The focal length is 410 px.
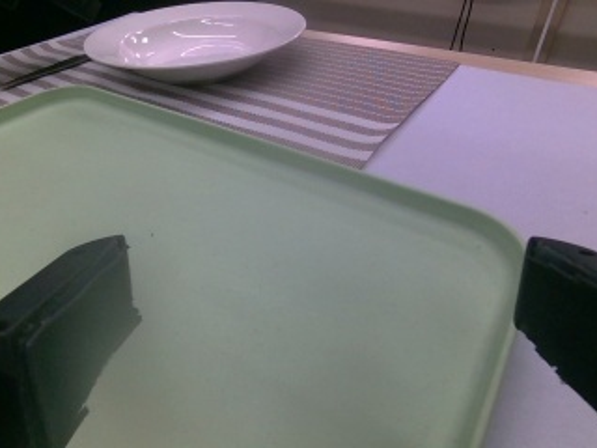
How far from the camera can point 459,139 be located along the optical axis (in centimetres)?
27.3

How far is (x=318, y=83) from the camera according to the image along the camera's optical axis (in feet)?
1.137

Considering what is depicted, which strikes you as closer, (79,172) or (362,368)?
(362,368)

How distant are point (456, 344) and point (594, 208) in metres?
0.126

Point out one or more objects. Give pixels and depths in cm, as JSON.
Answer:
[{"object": "green tray", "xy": [217, 280], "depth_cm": 18.3}]

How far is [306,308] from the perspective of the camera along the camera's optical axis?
0.170m

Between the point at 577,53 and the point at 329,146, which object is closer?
the point at 329,146

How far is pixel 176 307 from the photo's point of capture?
173 mm

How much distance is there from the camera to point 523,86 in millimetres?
332

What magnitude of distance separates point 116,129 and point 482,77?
0.300 meters

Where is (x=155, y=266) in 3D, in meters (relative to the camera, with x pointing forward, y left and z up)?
(0.191, 0.068, -0.020)

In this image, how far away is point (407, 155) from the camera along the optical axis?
260mm

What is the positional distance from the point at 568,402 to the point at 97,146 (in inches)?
11.51

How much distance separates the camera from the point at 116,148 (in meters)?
0.274

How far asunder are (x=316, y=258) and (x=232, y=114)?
16.4cm

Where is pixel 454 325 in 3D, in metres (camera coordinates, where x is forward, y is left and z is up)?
(0.162, -0.061, -0.040)

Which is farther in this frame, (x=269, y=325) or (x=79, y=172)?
(x=79, y=172)

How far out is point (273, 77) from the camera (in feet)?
1.174
